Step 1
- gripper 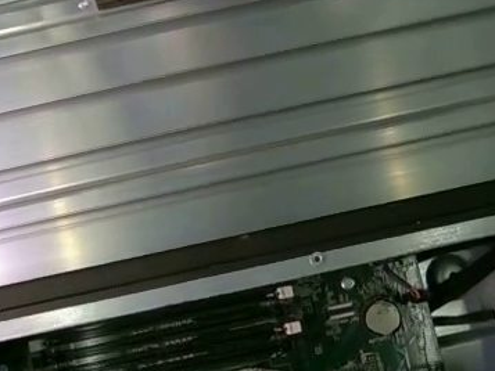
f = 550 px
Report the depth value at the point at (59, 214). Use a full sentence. The point at (59, 214) sits 365 mm from the camera.
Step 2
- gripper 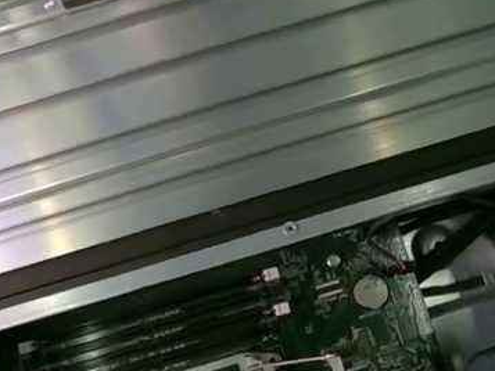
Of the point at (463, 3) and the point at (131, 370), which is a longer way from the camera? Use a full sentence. Ranking the point at (463, 3) and the point at (131, 370) by depth, the farther comes out as the point at (463, 3).
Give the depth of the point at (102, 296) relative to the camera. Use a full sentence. The depth of the point at (102, 296) is 179 mm.
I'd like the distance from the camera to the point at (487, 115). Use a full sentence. In camera coordinates, the point at (487, 115) has a depth of 384 mm.
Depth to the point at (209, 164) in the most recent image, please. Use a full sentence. The distance from the camera to the point at (209, 164) in the most recent image is 373 mm.
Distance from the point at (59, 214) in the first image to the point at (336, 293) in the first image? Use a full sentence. distance from the point at (336, 293) in the first image to the point at (59, 214) in the first image is roughly 189 mm
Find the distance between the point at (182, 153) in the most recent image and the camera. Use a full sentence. As far as I can tell, the point at (182, 153) in the most recent image is 374 mm from the camera.
